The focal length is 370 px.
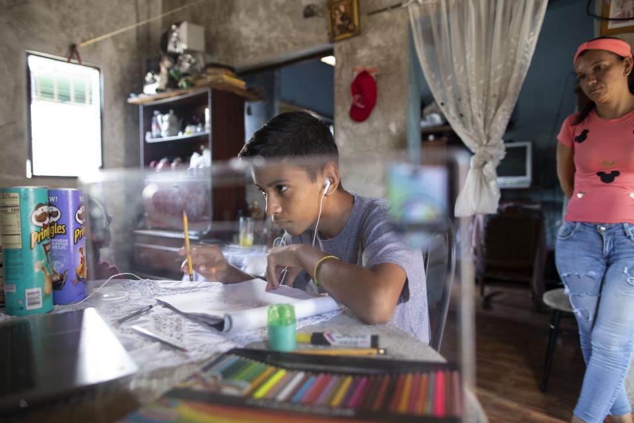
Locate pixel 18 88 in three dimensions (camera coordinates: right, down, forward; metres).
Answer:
(-2.45, -1.00, 3.07)

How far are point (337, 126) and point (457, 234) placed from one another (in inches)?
81.5

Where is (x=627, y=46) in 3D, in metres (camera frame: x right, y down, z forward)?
(1.16, -0.62, 1.40)

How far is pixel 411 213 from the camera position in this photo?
0.82m

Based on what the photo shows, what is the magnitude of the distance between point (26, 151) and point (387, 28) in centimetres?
302

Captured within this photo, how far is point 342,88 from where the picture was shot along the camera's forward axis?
2.76 meters

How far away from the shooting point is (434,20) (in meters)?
2.36

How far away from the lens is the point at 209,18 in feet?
11.9

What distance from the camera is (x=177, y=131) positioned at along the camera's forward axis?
3477mm

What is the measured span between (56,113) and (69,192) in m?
3.22

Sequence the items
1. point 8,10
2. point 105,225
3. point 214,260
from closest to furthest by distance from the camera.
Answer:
point 214,260
point 105,225
point 8,10

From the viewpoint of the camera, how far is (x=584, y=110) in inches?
61.9

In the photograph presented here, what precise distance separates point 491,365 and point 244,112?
268cm

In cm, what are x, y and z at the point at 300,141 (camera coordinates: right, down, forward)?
(-4, -18, 95)

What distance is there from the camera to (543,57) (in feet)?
15.3

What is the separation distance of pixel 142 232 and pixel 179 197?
0.42 metres

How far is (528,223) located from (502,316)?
2.79 feet

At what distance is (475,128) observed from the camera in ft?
7.50

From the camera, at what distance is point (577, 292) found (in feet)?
4.88

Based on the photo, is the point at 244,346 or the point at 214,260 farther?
the point at 214,260

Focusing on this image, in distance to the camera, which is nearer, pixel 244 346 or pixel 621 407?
pixel 244 346

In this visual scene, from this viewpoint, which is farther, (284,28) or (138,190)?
(138,190)

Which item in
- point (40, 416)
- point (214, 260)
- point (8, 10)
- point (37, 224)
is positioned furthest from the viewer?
point (8, 10)
